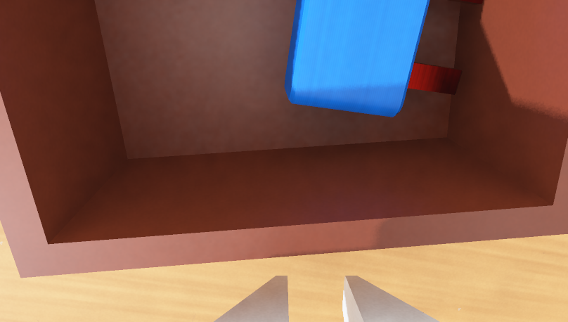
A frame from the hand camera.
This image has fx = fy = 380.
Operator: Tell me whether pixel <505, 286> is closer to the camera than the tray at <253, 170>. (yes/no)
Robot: no
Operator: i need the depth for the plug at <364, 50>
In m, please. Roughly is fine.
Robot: roughly 0.08 m
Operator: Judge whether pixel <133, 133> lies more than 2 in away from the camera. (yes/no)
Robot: yes
